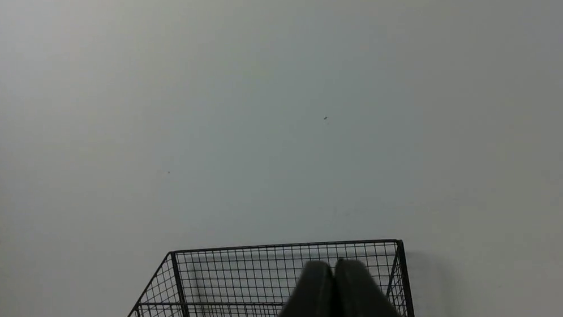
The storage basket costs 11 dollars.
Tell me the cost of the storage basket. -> 11 dollars.
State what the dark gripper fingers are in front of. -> A black wire basket.
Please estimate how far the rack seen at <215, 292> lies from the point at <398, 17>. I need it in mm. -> approximately 434mm
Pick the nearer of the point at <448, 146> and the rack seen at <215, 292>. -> the point at <448, 146>
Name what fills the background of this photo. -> A plain, pale grey wall.
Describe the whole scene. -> A black wire mesh basket sits at the bottom of the view against a plain, pale wall with a few tiny dark specks. Dark, blurry gripper fingers reach up from the bottom edge in front of the basket.
